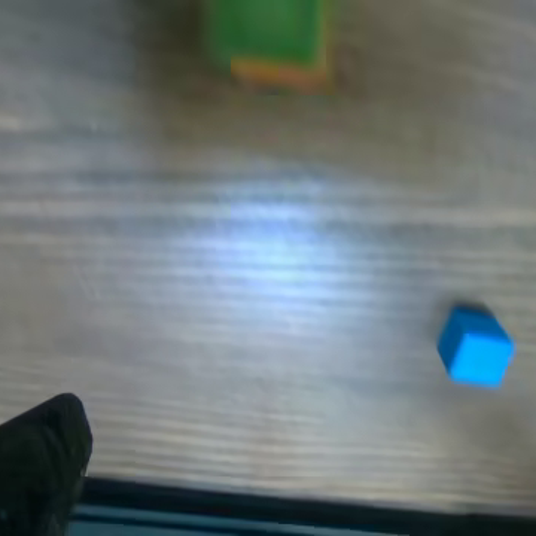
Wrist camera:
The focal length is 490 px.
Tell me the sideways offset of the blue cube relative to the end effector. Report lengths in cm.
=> Right 7.1 cm.
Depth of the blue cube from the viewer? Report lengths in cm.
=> Roughly 23.3 cm.
